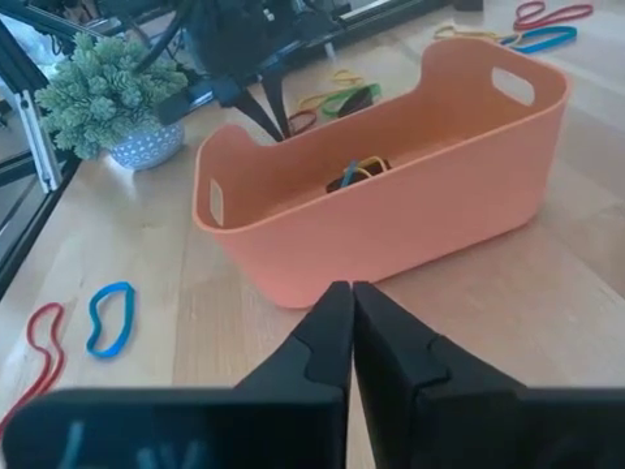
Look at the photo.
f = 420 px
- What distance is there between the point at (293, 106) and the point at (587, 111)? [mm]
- Best guess: 314 mm.
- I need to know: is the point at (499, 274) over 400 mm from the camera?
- no
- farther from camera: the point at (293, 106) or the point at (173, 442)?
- I think the point at (293, 106).
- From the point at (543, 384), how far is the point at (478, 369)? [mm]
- Approximately 147 mm.
